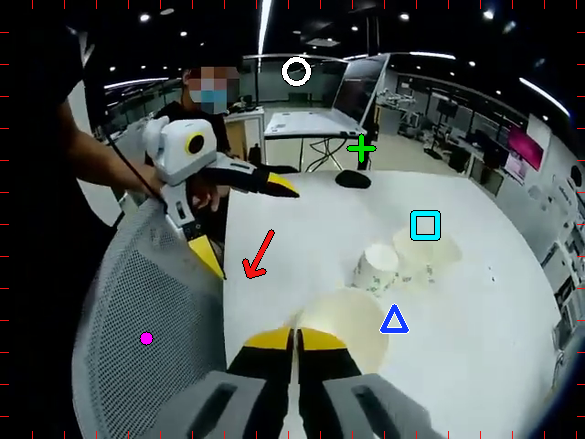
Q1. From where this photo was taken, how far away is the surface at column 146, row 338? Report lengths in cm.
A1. 15.8 cm

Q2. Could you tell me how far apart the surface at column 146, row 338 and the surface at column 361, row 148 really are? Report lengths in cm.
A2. 76.4 cm

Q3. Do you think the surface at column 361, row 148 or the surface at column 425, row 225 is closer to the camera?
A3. the surface at column 425, row 225

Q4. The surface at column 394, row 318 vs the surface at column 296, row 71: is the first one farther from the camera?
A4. no

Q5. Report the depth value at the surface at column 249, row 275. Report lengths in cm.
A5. 31.0 cm

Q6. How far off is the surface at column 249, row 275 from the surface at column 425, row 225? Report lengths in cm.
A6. 43.4 cm

